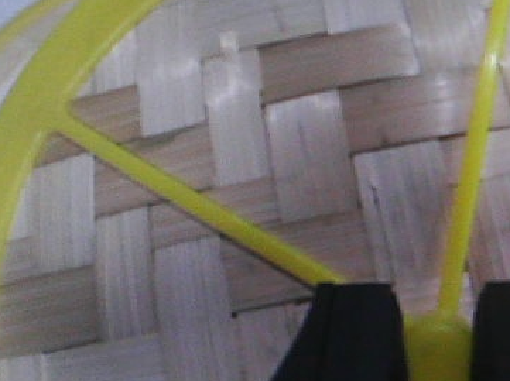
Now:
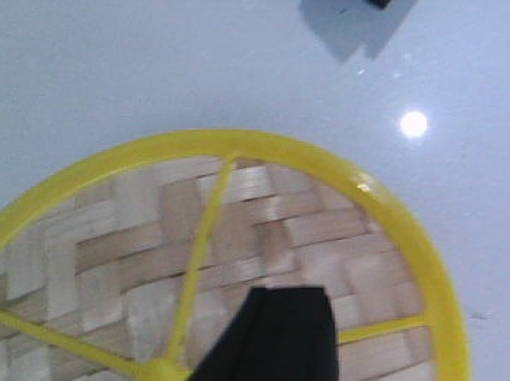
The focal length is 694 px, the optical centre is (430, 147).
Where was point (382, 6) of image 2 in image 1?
out of view
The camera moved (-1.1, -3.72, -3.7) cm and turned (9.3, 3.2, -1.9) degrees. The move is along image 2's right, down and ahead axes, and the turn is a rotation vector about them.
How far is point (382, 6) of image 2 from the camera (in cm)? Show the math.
Match in image 1: out of view, so can't triangulate
Estimated depth ≈ 49.9 cm
